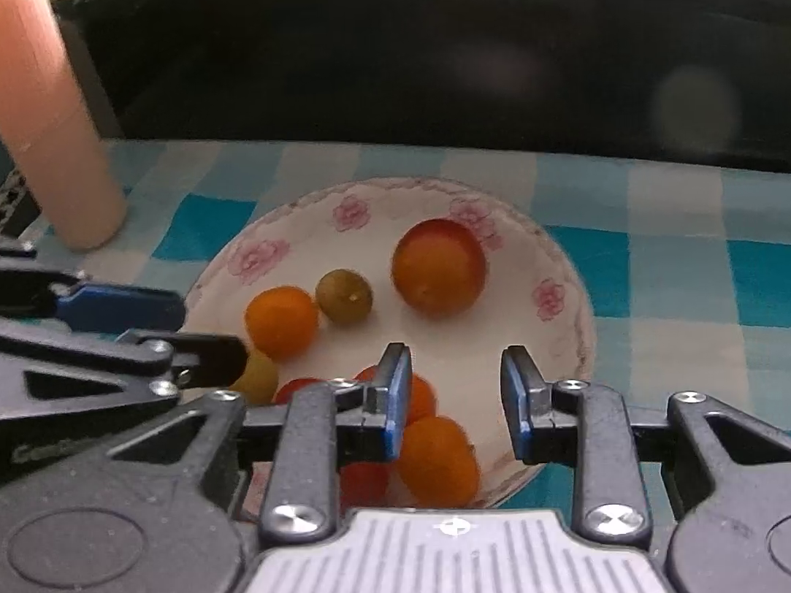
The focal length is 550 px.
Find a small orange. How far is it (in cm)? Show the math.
Pixel: (282, 319)
Edges: (272, 289), (295, 357)
Size in the image = √((295 - 272)² + (357 - 289)²) = 72 px
Actual size ≈ 3.2 cm
Depth = focal length × actual size / size in the image = 550 × 3.2 / 72 = 24.4 cm
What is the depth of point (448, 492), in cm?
16.1
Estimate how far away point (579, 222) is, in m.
0.29
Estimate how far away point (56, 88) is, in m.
0.23
